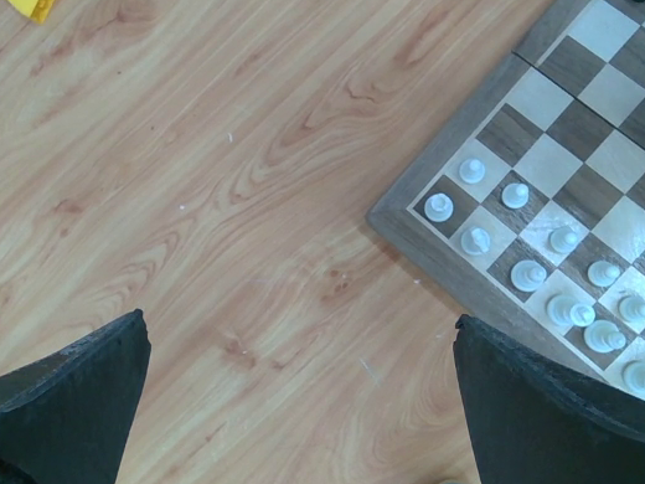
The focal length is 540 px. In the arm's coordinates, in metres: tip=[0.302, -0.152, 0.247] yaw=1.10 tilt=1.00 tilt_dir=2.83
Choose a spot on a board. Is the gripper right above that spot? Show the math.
Board: at (589, 192)
Going straight down, the gripper lands at: (378, 316)
Gap right in the picture: about 0.133 m
Gap up in the picture: about 0.079 m
Picture right, in the arm's axes = (cos(yaw), sin(yaw)) = (cos(1.10), sin(1.10)) = (0.454, 0.891)
Picture up, in the arm's axes = (-sin(yaw), cos(yaw)) = (-0.891, 0.454)
Move = gap right * picture right + gap up * picture up = 0.133 * (0.454, 0.891) + 0.079 * (-0.891, 0.454) = (-0.010, 0.154) m
New position = tip + move = (0.302, -0.152) + (-0.010, 0.154) = (0.292, 0.002) m
Distance to move = sqrt((-0.010)^2 + 0.154^2) = 0.154 m
Lined up (within 0.02 m)? 0.154 >= 0.02, so no
